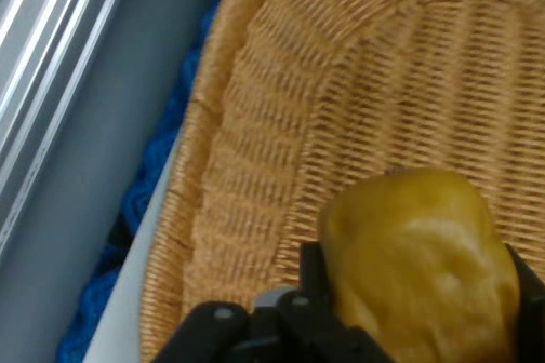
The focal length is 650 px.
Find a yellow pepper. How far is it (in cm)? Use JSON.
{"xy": [421, 271], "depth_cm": 14.9}
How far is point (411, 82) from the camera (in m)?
0.366
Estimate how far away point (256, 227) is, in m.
0.356
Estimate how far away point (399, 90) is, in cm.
36.6
